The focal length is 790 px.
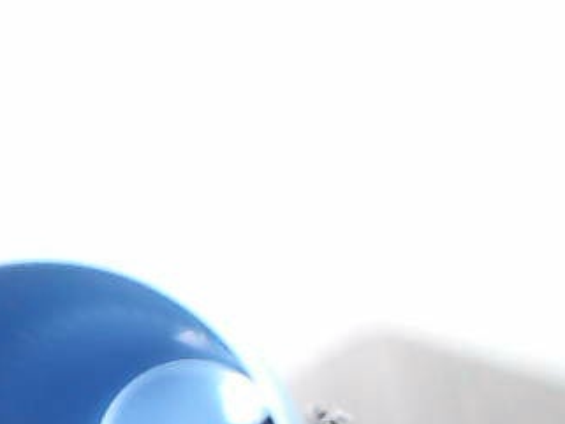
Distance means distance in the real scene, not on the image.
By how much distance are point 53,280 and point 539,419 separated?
0.773 metres

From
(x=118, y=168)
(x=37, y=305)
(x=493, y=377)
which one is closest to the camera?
(x=37, y=305)

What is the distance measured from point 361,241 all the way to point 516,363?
25.4cm

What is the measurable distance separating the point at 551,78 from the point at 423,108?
16.3 centimetres

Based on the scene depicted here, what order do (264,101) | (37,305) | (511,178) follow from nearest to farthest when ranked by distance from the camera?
(37,305)
(511,178)
(264,101)

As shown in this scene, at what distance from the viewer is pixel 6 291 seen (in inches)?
6.50

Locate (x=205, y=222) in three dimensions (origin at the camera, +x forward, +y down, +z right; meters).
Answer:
(1.220, 0.017, -0.118)

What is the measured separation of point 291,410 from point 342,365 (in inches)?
36.77

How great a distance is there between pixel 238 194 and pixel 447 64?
0.444 m

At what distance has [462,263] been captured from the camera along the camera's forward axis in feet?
3.094

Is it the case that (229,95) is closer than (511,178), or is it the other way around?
(511,178)

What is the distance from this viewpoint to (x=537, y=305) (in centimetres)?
88.2

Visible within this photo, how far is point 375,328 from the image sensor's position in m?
1.101

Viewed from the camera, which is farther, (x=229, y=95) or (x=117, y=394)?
(x=229, y=95)

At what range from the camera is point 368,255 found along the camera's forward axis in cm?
105.0

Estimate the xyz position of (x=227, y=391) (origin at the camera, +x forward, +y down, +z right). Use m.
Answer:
(0.198, 0.046, -0.014)

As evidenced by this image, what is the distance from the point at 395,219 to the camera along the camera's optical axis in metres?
0.994

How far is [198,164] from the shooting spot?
119.4 centimetres

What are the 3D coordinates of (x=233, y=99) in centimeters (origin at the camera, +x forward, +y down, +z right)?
(113.5, -15.7, -6.9)

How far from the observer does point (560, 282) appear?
2.786ft

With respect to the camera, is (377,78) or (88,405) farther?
(377,78)

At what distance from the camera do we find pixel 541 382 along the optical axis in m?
0.893

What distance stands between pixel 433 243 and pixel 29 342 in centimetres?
82.3
